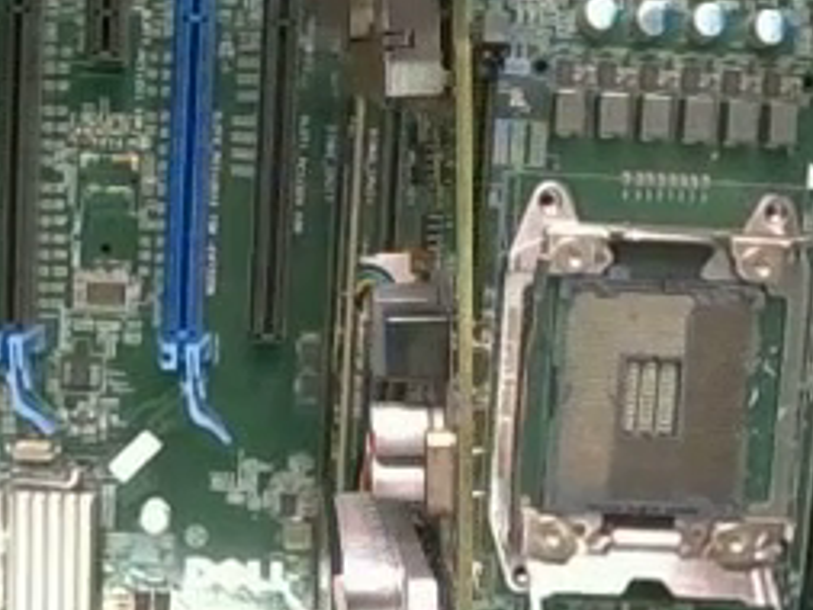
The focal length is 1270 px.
To push the CPU socket off the farther of the photo's left and right edges, which side of it do I poke, left or right? Answer: right
To reach the CPU socket from the image centre, should the gripper move away from or towards the image's right edge? Answer: towards
